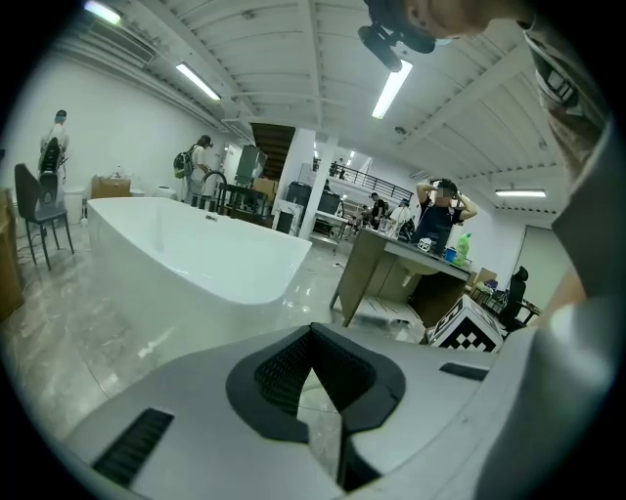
Q: Please report the distance between the lens and the tub located at [197, 265].
1) 1953 mm
2) 943 mm
A: 2)
Q: How far does the point at [379, 288] lie from the point of view of this shot?
1) 2710 mm
2) 1235 mm
3) 5946 mm
4) 563 mm
A: 2)
Q: Is the point at [261, 306] or the point at [426, 280] the nearer one?
1) the point at [426, 280]
2) the point at [261, 306]
A: 2)
Q: What is the depth separation between the point at [431, 226] and the point at [418, 152], the farther of the two?
1) 1531 mm
2) 936 mm
3) 4091 mm
4) 2502 mm
A: 1)
Q: What distance separates the point at [213, 218] from the camera?
1) 1818 mm
2) 463 mm
3) 234 mm
4) 917 mm
A: 4)
